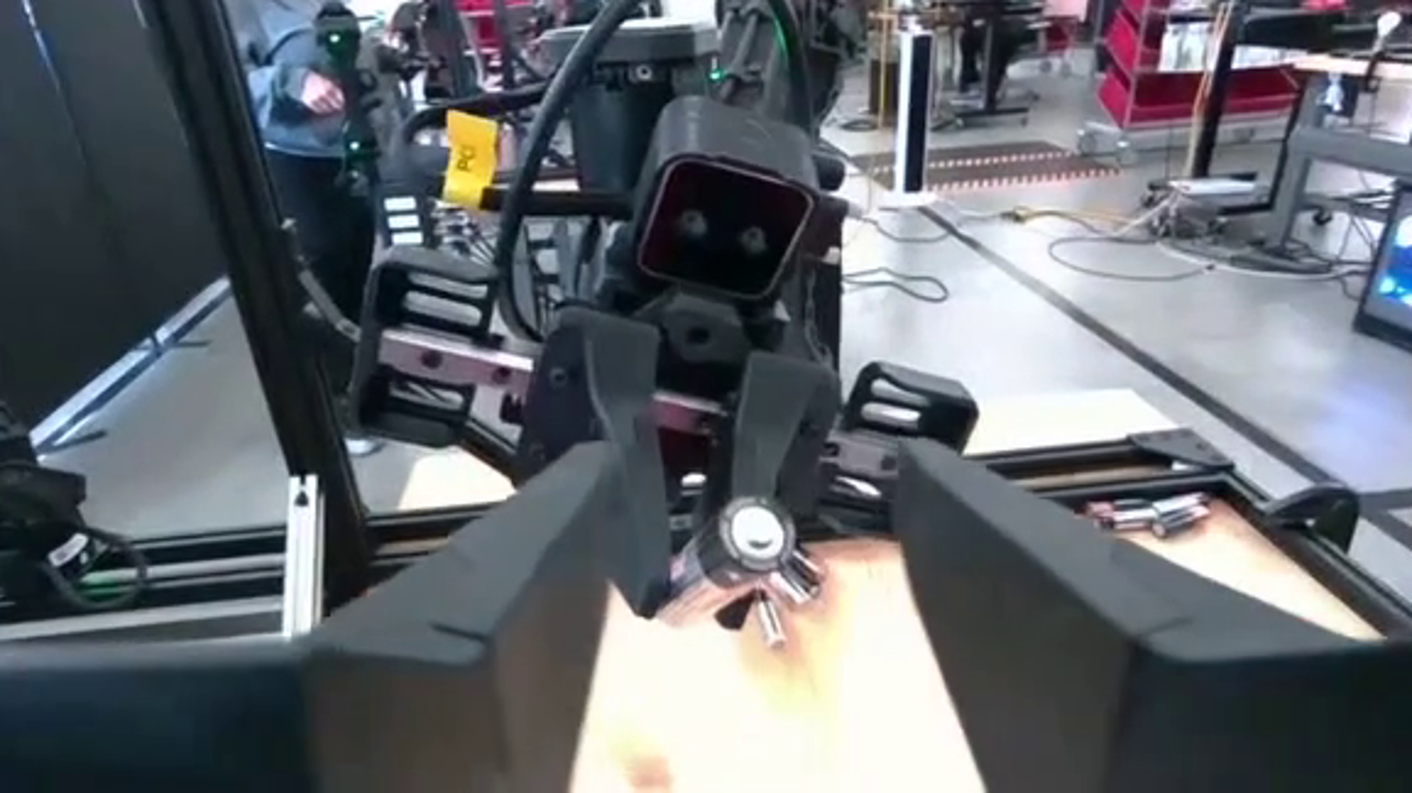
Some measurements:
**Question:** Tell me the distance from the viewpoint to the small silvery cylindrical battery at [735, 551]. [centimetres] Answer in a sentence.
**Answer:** The small silvery cylindrical battery at [735, 551] appears at a camera distance of 13.5 cm.

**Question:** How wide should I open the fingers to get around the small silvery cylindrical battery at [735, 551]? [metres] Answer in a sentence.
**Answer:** For the small silvery cylindrical battery at [735, 551], the width is 0.013 m.

